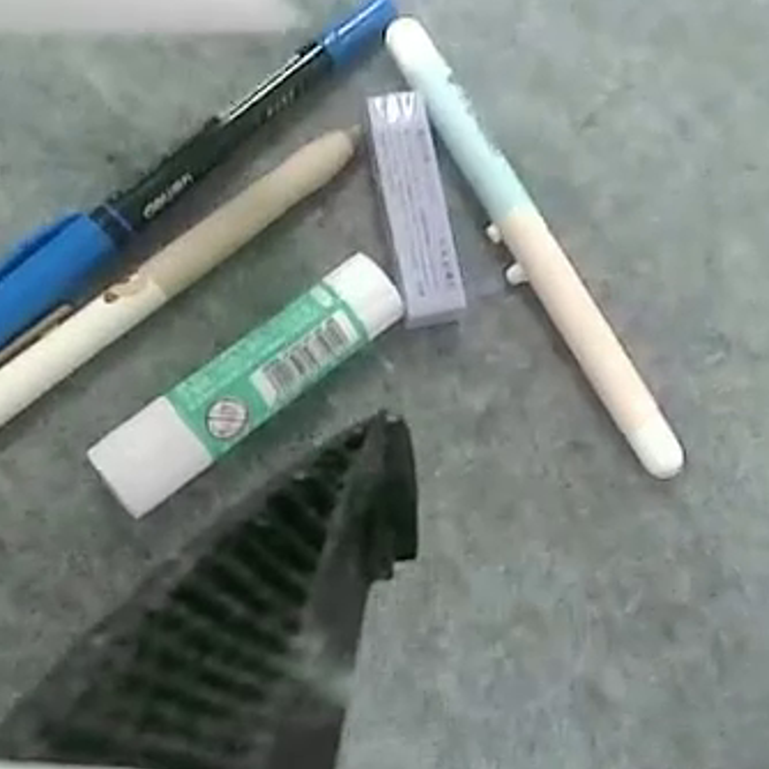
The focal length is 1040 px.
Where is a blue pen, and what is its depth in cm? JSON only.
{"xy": [150, 210], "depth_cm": 26.4}
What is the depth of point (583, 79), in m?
0.303
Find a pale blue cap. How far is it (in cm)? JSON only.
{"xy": [463, 127], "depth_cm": 28.0}
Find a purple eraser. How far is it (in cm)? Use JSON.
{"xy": [417, 210], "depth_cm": 27.1}
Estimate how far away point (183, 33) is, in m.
0.280
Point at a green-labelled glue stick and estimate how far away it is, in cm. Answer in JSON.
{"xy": [242, 387], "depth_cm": 24.9}
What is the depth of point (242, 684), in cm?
9.1
